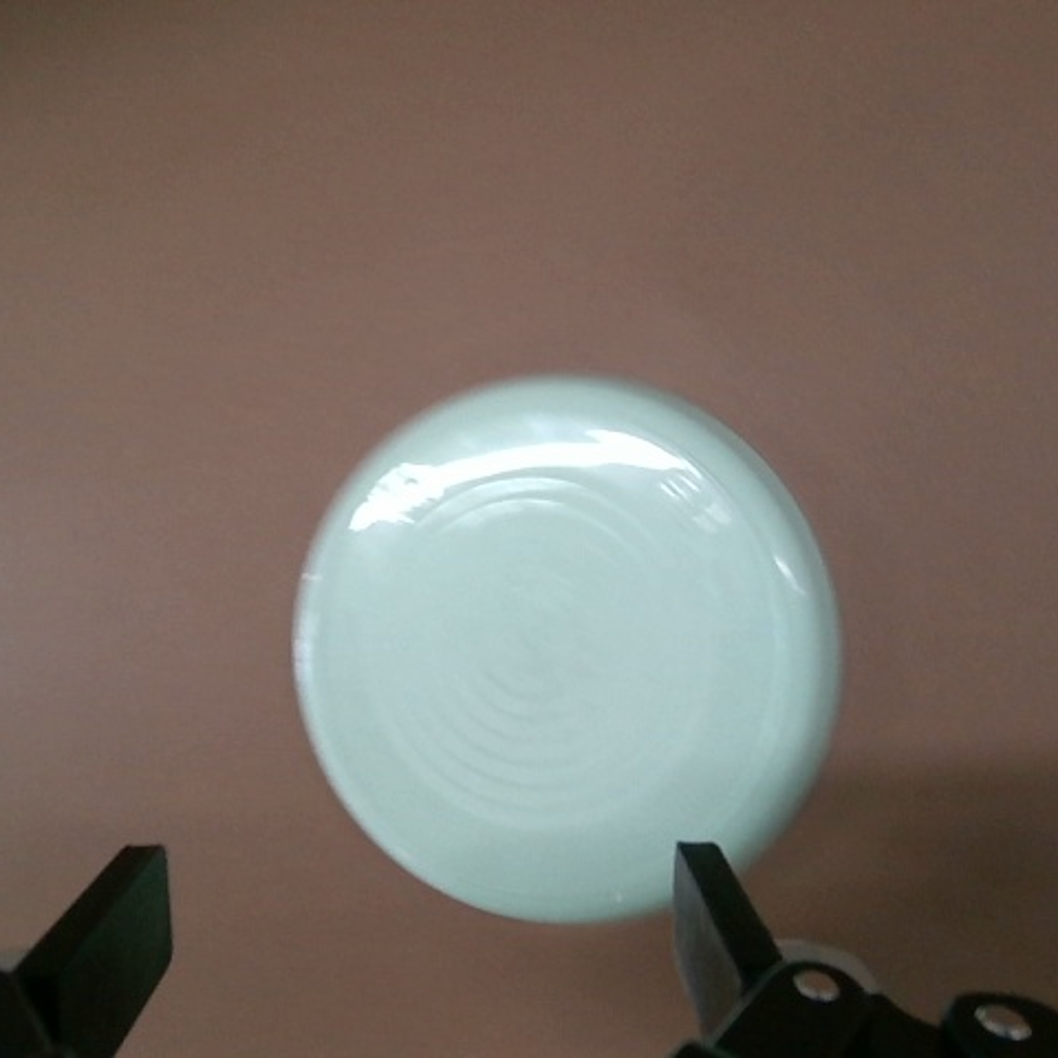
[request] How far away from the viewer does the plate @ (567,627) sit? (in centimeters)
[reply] 26.9
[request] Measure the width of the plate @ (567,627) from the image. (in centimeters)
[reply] 17.9
